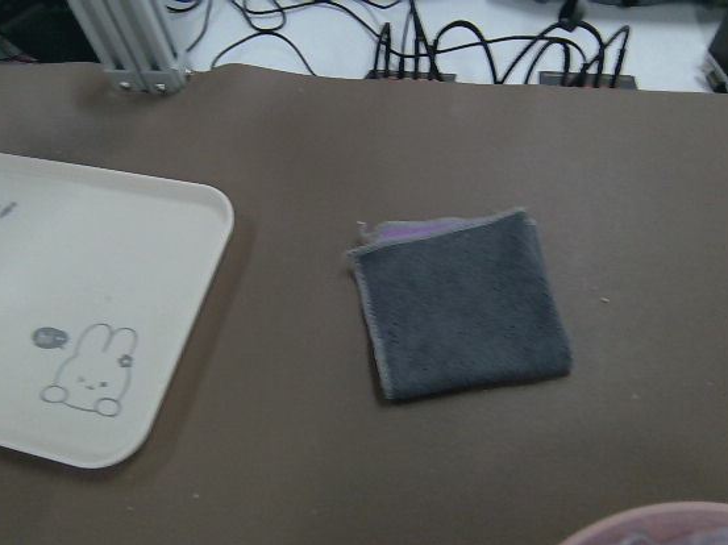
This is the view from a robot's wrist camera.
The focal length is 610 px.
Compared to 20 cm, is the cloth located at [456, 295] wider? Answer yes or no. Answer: No
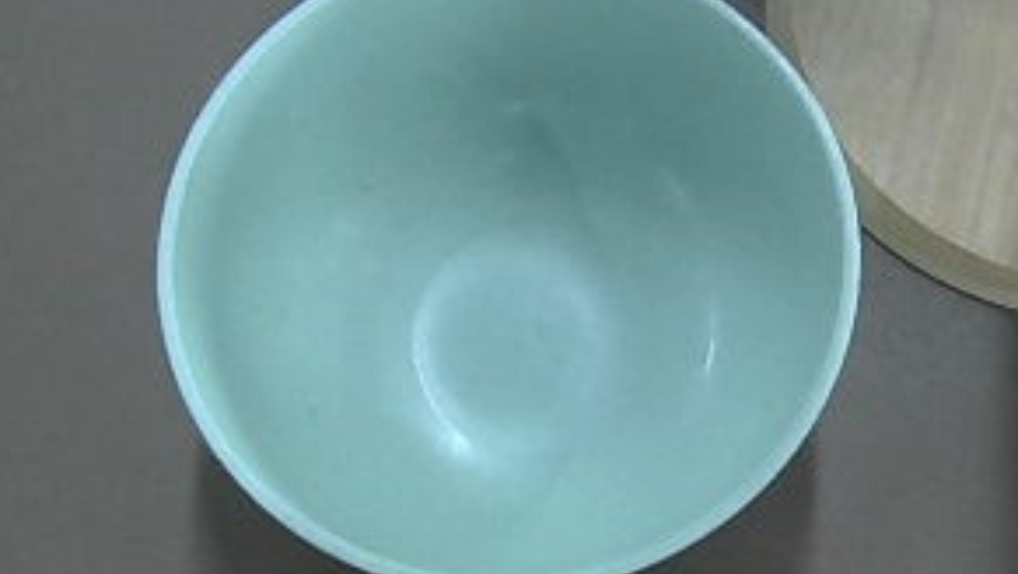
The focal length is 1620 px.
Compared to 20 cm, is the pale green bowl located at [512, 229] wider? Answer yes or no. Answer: No
